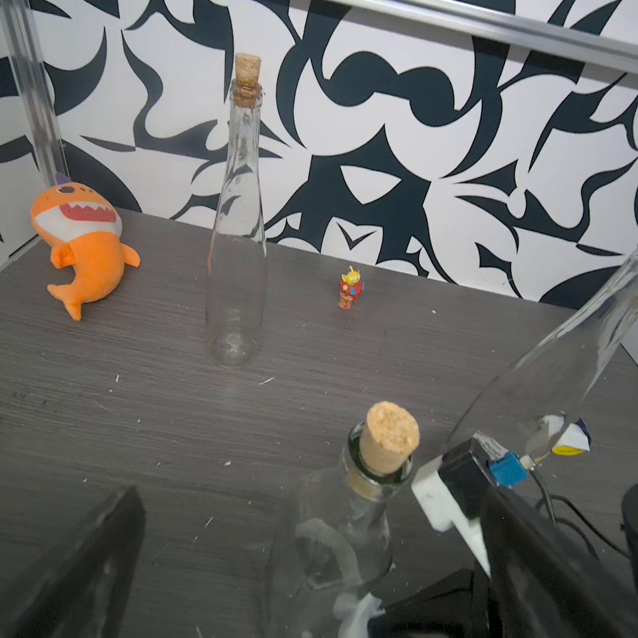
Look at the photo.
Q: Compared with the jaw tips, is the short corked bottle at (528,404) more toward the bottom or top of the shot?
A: top
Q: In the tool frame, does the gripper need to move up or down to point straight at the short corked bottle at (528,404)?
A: down
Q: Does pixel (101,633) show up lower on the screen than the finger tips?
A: yes
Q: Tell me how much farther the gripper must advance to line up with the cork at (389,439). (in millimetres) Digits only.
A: 41
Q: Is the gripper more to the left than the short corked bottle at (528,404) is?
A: yes
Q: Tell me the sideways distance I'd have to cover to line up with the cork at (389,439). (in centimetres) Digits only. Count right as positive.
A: 3.3
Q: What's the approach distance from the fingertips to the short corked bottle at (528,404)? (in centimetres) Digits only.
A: 18.1
